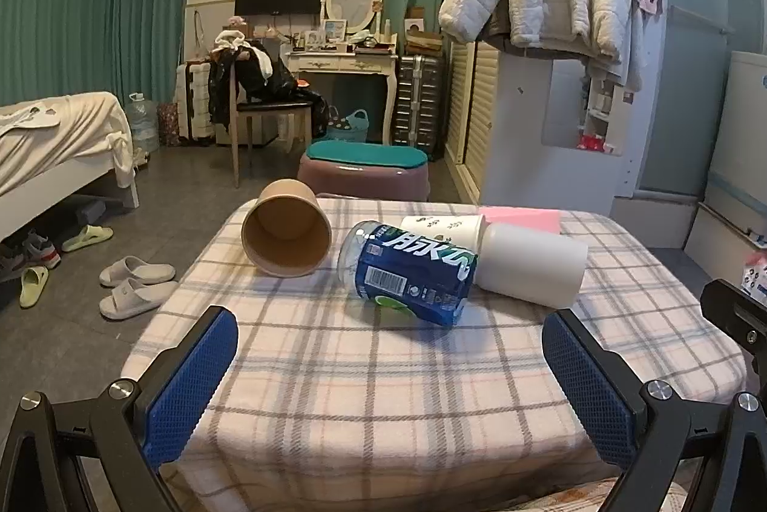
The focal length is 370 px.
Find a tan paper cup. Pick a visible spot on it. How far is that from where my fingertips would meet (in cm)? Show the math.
Where the fingertips would meet: at (388, 302), depth ≈ 13.1 cm
Tan paper cup: at (286, 234), depth ≈ 38.6 cm
Forward = object depth − fingertip depth = 38.6 − 13.1 = 25.5 cm
Right of the fingertips ≈ -10.8 cm
Down from the fingertips ≈ -0.4 cm
Total distance = √(forward² + right² + down²) = √(25.5² + (-10.8)² + (-0.4)²) = 27.7 cm
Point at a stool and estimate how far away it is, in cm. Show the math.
Location: (367, 171)
Edge pixels: (300, 165), (428, 175)
Size in pixels = √((428 − 300)² + (175 − 165)²) = 128 px
Physical size ≈ 31.9 cm
Distance = focal length × physical size ÷ size in pixels = 370 × 31.9 ÷ 128 = 92.2 cm
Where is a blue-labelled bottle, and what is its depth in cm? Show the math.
Location: (397, 269)
Edge pixels: (392, 308), (416, 235)
Size in pixels = √((416 − 392)² + (308 − 235)²) = 77 px
Physical size ≈ 6.6 cm
Distance = focal length × physical size ÷ size in pixels = 370 × 6.6 ÷ 77 = 31.7 cm
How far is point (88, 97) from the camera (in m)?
1.190
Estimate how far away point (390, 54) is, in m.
2.322
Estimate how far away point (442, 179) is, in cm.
224.6
